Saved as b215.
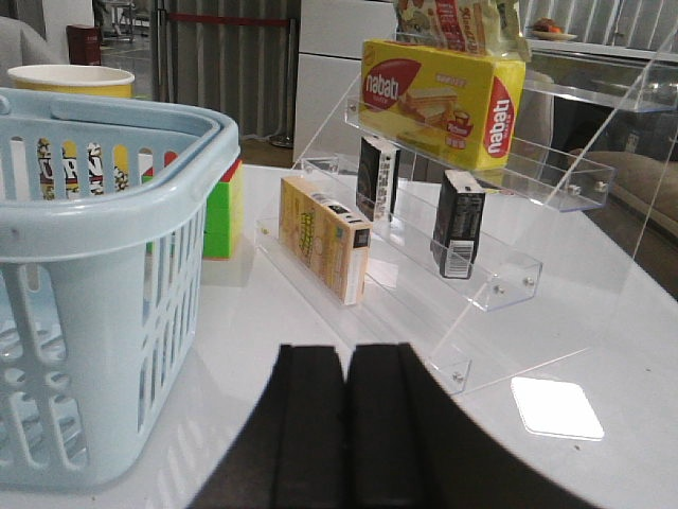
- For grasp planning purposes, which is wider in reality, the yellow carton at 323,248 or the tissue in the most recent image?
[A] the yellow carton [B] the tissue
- [A]
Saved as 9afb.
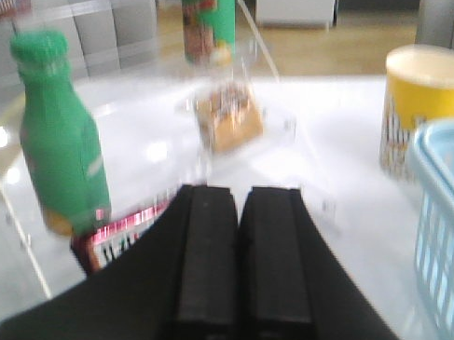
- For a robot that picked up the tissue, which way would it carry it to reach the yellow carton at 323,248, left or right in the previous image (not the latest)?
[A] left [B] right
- [A]
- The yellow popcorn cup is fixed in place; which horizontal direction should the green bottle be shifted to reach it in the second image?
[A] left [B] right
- [B]
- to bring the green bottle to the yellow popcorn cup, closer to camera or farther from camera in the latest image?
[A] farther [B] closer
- [A]
